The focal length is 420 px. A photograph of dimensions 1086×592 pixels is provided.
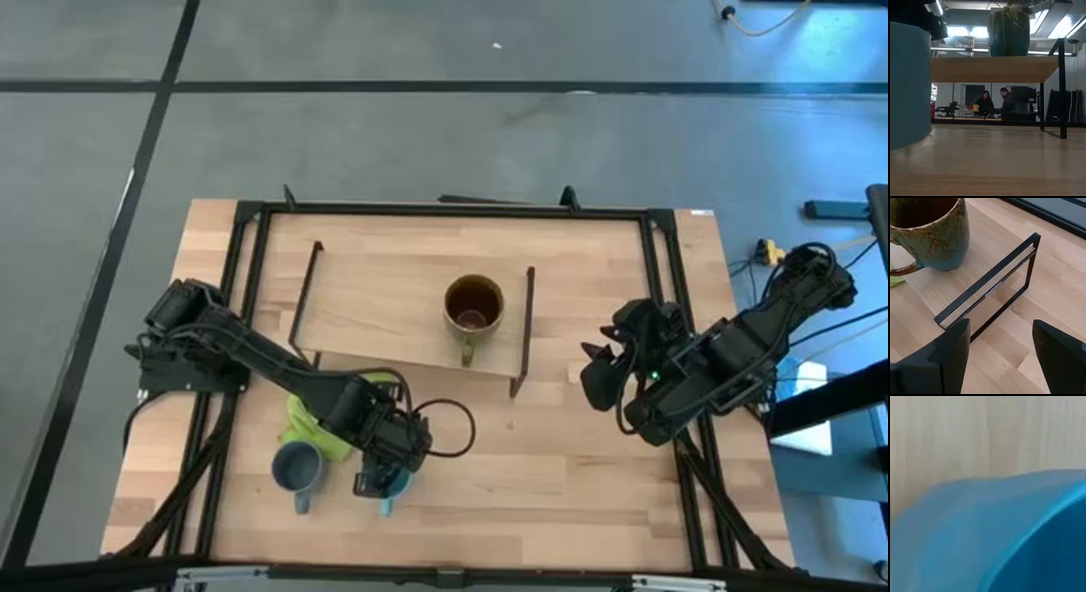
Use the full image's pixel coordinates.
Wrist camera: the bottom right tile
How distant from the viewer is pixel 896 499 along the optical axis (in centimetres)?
18.6

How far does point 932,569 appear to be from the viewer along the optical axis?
9.9cm

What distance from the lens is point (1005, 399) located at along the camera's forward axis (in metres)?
0.20

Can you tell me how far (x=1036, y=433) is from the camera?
20.2 centimetres

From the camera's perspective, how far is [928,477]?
189 millimetres

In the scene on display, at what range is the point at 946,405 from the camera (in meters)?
0.19

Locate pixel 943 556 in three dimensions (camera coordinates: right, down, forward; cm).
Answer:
(-1.1, 1.5, 10.0)

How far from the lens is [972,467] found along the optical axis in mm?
195

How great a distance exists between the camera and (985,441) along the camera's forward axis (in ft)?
0.64

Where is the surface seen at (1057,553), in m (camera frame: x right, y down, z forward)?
(0.023, 0.021, 0.148)

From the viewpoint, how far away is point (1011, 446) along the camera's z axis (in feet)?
0.65

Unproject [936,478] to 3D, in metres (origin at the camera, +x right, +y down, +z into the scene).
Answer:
(-0.024, -0.007, 0.190)
